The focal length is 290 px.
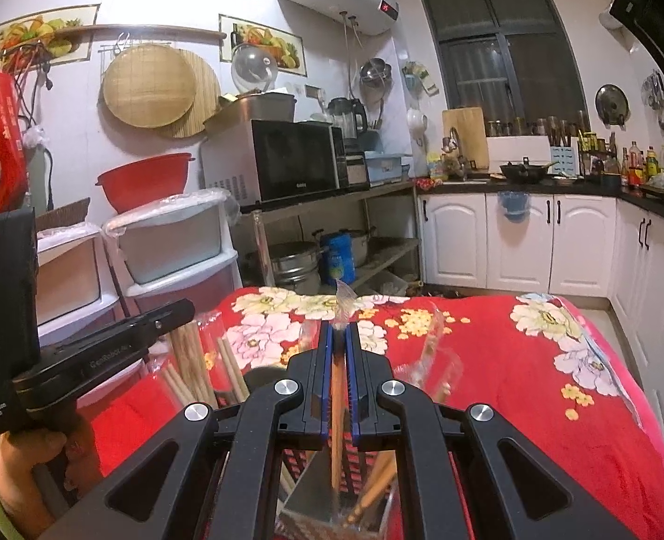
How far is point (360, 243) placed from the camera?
4.131ft

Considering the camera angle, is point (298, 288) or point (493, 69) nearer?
point (298, 288)

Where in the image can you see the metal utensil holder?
(341, 526)

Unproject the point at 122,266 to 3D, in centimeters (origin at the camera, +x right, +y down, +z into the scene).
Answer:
(-50.3, -0.3, 55.7)

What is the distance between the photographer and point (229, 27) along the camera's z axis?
3.020 feet

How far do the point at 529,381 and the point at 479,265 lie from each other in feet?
4.74

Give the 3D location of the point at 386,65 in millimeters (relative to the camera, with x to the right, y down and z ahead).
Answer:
(368, -1392, 1579)

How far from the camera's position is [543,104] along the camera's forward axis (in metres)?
1.42

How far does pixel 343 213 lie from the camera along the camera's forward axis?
5.673ft

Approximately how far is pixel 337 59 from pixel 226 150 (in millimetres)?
1281

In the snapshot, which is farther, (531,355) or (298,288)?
(298,288)

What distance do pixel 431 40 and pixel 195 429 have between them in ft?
8.37

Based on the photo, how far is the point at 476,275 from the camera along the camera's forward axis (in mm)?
1607

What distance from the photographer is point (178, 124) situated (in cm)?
85.2

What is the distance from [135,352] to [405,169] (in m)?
1.78

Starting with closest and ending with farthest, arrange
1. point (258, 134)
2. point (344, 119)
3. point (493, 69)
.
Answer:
point (258, 134) → point (344, 119) → point (493, 69)

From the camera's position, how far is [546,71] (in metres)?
1.29

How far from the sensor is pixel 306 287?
944mm
